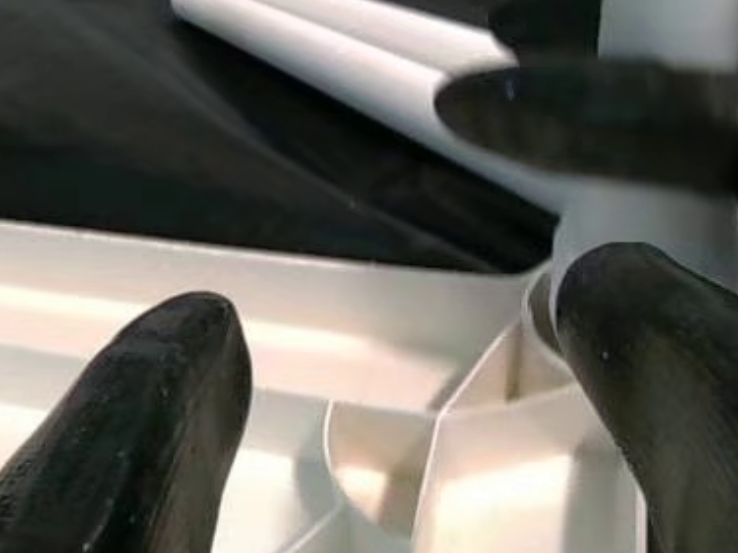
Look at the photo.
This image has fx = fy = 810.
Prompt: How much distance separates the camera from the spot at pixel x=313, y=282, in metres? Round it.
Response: That's 0.23 m.

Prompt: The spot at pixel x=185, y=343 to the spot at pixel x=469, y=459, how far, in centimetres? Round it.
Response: I'd say 14 cm.

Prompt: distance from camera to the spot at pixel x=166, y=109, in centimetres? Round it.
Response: The depth is 34 cm.

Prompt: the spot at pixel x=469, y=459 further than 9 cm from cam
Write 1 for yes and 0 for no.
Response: 1

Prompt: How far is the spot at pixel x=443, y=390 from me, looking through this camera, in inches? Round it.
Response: Looks like 9 in.

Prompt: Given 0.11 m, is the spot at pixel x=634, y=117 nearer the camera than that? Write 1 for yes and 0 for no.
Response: 0

